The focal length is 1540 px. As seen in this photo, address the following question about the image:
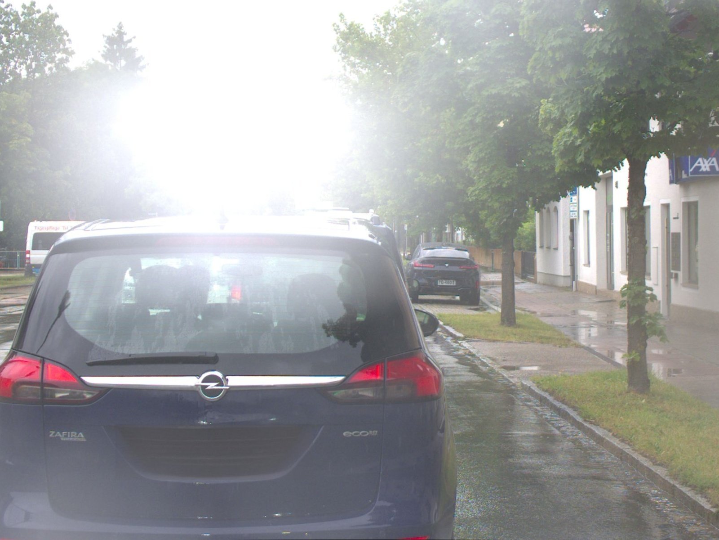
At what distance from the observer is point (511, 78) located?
1078 inches

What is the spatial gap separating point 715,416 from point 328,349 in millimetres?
8785

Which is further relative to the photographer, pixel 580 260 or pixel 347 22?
pixel 347 22

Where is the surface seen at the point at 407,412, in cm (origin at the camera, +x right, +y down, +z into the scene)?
(17, 50, 545)

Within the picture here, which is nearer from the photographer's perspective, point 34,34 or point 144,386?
point 144,386

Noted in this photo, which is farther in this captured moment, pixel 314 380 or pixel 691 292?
pixel 691 292

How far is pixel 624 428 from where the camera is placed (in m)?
12.2

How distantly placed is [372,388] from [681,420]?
8.07 m

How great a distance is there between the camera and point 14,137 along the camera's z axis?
54625mm

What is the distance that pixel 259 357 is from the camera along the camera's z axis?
534cm

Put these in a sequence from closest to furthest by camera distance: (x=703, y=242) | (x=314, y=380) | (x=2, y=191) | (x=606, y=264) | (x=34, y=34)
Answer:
1. (x=314, y=380)
2. (x=703, y=242)
3. (x=606, y=264)
4. (x=2, y=191)
5. (x=34, y=34)

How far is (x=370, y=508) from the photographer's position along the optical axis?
17.4 ft

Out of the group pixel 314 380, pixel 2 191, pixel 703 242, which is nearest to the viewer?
pixel 314 380

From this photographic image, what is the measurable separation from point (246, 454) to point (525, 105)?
20461 millimetres

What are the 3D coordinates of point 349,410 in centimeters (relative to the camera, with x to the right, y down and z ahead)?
(-4, 48, 536)

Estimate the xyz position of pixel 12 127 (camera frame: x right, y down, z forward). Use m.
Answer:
(-12.21, -4.97, 54.17)

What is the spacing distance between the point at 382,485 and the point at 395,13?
52072 millimetres

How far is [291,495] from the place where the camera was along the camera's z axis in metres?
5.28

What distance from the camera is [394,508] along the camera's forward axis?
5315 millimetres

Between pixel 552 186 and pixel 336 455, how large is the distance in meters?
21.4

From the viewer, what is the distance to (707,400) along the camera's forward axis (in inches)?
572

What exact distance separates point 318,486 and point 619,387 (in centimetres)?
1076

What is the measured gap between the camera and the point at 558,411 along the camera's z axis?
14842 mm
